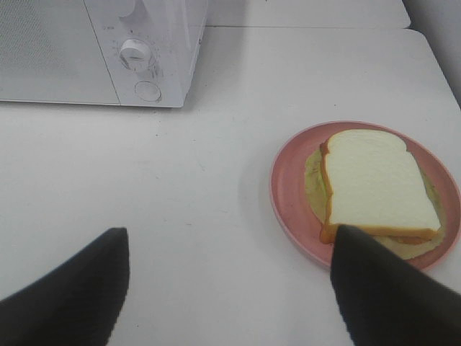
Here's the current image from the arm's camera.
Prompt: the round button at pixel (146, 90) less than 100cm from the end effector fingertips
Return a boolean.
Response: True

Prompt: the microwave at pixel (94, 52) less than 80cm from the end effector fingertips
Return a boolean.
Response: True

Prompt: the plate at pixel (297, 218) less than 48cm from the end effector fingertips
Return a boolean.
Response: True

